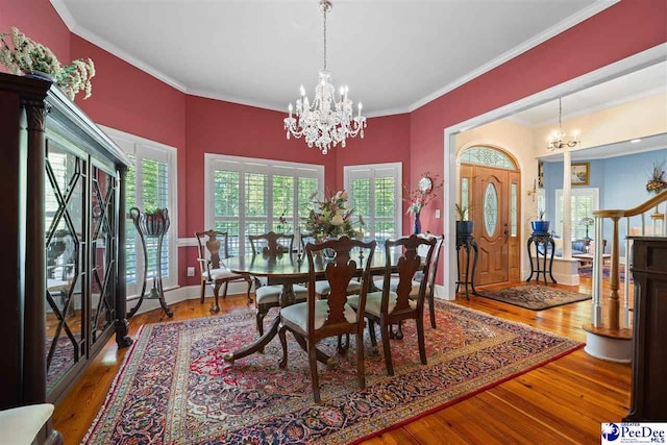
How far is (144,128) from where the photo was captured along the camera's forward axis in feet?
11.7

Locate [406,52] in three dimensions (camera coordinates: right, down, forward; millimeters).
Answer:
(810, -1873, 3275)

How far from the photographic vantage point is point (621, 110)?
461cm

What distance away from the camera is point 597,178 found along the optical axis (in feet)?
23.9

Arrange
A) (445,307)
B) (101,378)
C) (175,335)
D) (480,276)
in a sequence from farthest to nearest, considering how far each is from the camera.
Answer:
(480,276)
(445,307)
(175,335)
(101,378)

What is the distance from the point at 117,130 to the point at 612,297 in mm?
4964

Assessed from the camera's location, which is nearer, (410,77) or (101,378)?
(101,378)

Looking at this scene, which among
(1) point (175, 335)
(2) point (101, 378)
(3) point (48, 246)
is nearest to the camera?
(3) point (48, 246)

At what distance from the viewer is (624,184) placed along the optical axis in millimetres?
6883

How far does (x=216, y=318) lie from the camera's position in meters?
3.28

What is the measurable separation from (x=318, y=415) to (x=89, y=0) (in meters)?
3.62

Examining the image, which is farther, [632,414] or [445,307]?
[445,307]

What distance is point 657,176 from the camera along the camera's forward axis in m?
5.21

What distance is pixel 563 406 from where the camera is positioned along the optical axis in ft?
5.64

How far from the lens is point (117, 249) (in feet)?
8.02

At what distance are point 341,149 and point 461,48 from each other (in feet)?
8.04

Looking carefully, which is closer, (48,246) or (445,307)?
(48,246)

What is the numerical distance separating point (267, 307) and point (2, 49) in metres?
2.15

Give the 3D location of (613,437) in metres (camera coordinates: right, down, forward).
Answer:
(1.33, 1.02, 1.41)

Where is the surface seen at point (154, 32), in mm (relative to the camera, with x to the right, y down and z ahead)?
(-1751, -1858, 2910)

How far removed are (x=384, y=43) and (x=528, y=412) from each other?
3300 mm

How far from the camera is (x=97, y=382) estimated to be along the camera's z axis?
2004 millimetres

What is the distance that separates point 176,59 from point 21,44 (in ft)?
7.68
